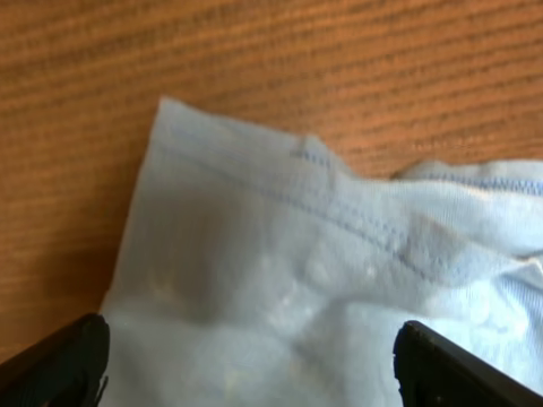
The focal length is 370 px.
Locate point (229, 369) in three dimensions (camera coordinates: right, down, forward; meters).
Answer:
(-0.015, 0.057, 0.125)

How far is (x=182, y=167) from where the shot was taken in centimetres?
12.8

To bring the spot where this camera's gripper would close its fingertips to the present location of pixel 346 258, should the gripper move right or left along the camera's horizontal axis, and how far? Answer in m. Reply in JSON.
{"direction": "right", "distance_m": 0.030}

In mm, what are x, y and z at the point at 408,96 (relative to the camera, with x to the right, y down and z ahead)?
(50, -39, 137)

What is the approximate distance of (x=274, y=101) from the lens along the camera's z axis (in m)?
0.133

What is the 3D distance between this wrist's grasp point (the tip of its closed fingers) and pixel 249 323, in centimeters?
3.2

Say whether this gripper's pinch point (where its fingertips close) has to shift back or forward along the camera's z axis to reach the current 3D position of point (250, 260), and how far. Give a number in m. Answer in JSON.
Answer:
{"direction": "forward", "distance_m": 0.030}

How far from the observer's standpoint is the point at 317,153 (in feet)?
0.429

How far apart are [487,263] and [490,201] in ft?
0.073

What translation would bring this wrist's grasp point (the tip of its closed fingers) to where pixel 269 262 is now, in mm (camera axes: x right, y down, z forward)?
(5, -14, 30)

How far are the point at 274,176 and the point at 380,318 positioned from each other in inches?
2.43

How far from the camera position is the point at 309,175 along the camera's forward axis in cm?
12.6

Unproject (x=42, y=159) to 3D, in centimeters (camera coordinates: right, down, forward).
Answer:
(-8.1, -1.5, 12.5)

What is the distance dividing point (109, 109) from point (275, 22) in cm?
6.8

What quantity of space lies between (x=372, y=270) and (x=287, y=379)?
4.7 centimetres

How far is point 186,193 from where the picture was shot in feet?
0.417

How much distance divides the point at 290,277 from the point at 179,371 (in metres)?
0.050

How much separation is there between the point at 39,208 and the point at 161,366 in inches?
2.73

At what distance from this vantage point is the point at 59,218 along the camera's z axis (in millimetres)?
124

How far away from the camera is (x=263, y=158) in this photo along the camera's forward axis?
128mm

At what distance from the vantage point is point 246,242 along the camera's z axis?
0.412 feet

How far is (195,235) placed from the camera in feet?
0.415
